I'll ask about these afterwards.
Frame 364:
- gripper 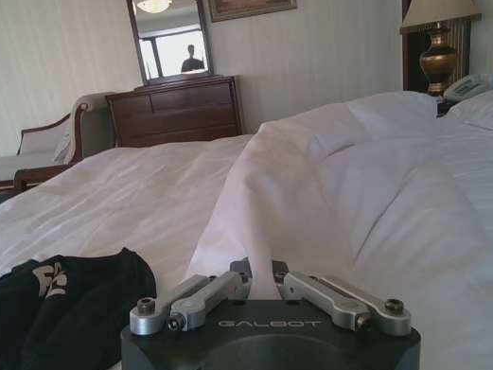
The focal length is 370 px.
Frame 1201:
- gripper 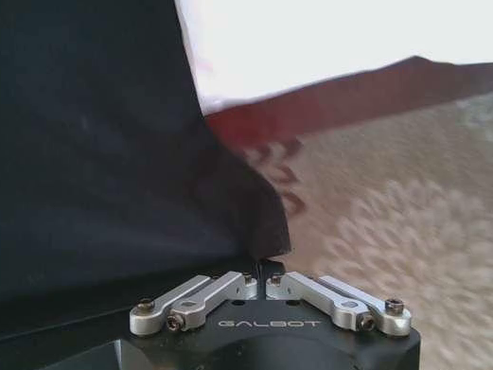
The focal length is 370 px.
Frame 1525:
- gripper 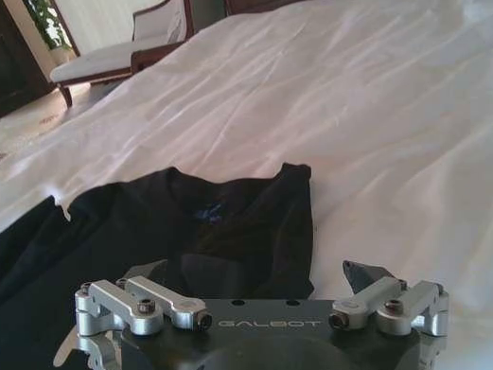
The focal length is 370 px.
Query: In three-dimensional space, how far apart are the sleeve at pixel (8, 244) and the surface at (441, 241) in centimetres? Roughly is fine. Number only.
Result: 43
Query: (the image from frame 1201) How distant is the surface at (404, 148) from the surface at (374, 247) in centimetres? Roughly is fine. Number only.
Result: 20
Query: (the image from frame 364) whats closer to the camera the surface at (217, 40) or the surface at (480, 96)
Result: surface at (480, 96)
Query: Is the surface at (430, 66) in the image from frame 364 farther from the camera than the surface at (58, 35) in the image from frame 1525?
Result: No.
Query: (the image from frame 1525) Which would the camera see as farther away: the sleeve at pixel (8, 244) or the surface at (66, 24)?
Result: surface at (66, 24)
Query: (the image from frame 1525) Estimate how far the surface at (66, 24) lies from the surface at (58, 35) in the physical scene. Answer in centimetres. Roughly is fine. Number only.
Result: 79
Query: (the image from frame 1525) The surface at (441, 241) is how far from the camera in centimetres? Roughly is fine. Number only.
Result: 30
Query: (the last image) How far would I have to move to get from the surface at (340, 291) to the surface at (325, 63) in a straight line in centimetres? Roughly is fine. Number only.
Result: 54
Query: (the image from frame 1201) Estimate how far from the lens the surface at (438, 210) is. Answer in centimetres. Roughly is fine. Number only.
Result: 69
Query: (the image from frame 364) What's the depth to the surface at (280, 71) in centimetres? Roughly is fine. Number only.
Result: 353
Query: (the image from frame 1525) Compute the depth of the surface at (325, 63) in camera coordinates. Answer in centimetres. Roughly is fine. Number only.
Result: 72
